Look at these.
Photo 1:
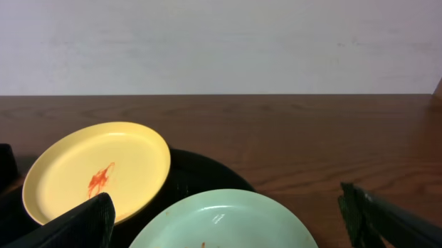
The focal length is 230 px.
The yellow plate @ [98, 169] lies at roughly three hundred thirty millimetres from the camera.
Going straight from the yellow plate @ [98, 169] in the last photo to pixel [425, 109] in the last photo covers seven hundred thirty-eight millimetres.
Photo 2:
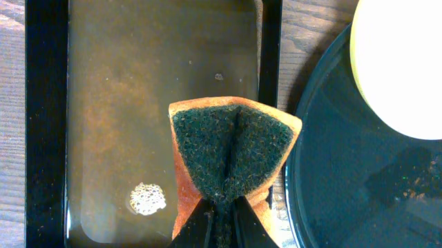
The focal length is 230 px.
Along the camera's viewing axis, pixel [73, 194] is two hundred three millimetres out.
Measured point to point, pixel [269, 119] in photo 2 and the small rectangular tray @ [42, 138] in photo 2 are one hundred eighty-two millimetres apart.
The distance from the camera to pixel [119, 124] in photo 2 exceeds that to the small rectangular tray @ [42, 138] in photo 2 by thirty-one millimetres.
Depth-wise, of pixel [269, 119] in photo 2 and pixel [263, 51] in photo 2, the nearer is pixel [269, 119] in photo 2.
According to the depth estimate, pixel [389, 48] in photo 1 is six hundred three millimetres from the camera.
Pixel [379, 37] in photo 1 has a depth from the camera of five hundred eighty-eight millimetres.
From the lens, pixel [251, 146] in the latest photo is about eighty-five millimetres away.
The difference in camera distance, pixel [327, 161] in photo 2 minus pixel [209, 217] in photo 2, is one hundred forty-eight millimetres.
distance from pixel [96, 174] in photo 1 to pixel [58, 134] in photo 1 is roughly two hundred eleven millimetres
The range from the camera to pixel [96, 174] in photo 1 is three hundred twenty-two millimetres.
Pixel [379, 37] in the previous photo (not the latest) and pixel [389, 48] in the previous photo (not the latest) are forty-four millimetres apart.
